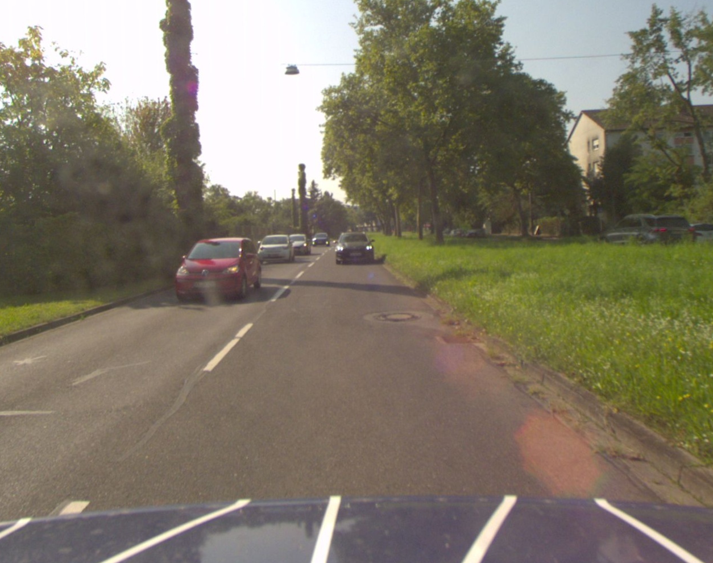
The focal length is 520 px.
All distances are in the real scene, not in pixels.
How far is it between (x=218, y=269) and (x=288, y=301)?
71.9 inches

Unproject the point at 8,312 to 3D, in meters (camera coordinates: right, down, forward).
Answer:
(-7.57, 0.65, 11.00)

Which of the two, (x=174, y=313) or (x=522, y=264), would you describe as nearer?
(x=174, y=313)

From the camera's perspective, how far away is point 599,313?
7.13 meters

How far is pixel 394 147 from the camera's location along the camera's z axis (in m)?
27.1

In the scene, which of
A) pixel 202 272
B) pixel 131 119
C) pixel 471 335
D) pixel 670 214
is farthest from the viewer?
pixel 670 214

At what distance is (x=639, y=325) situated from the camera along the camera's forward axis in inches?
234

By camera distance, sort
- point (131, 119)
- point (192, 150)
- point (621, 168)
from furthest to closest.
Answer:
1. point (621, 168)
2. point (131, 119)
3. point (192, 150)

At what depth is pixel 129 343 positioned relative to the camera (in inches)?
321

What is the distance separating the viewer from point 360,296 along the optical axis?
13679mm

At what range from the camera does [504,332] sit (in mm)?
7262

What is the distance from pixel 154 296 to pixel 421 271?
736cm

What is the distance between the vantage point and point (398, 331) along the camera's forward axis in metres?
9.00

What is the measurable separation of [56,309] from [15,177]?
243 inches

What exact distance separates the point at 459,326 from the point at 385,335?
1260mm

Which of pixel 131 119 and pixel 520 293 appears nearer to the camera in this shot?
pixel 520 293

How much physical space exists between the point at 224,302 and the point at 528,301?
23.4ft

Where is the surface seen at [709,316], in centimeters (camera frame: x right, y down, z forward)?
(441, 41, 675)

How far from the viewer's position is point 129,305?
12278mm

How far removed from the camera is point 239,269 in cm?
1235

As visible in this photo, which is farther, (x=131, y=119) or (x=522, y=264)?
(x=131, y=119)

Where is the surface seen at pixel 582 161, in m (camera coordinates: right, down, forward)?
(29.34, -15.89, 67.89)

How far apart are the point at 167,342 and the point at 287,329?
2.00 m
